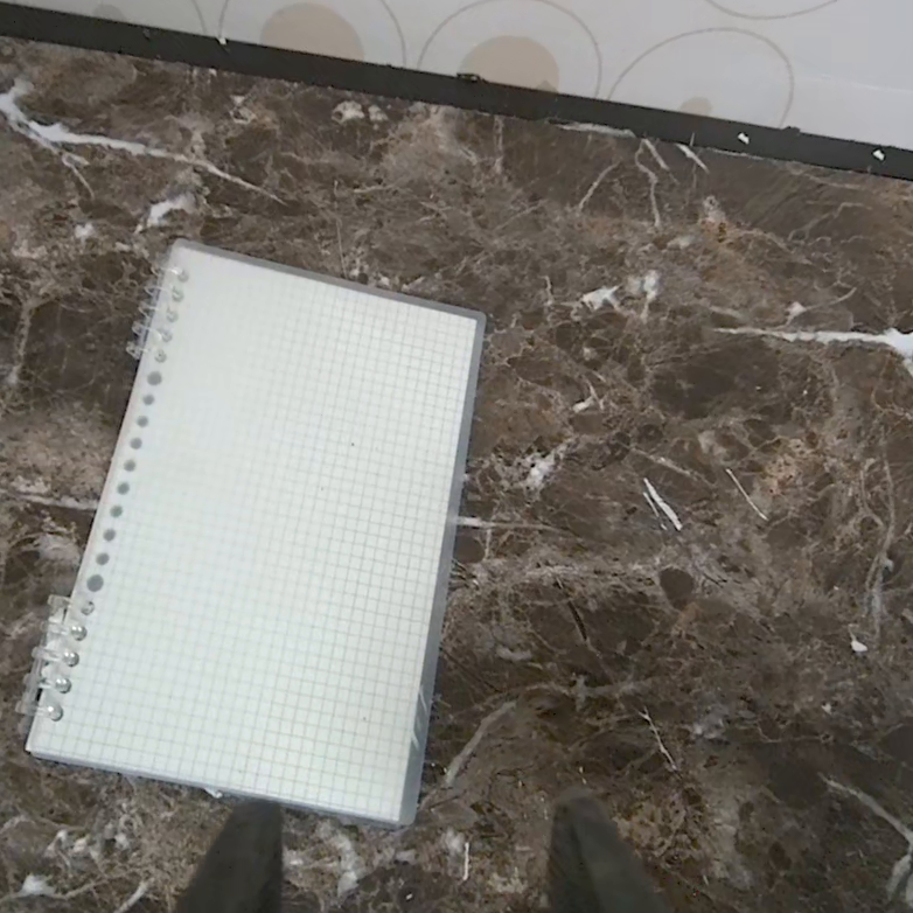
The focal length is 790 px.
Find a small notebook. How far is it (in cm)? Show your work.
Pixel: (269, 525)
Edge pixels: (101, 497), (451, 567)
Size in the image = sqrt((451 - 101)^2 + (567 - 497)^2) = 357 px
Real size: about 15.1 cm
Depth = focal length * real size / size in the image = 790 * 15.1 / 357 = 33.4 cm
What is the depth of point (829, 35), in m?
0.412
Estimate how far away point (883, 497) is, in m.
0.377
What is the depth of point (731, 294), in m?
0.402
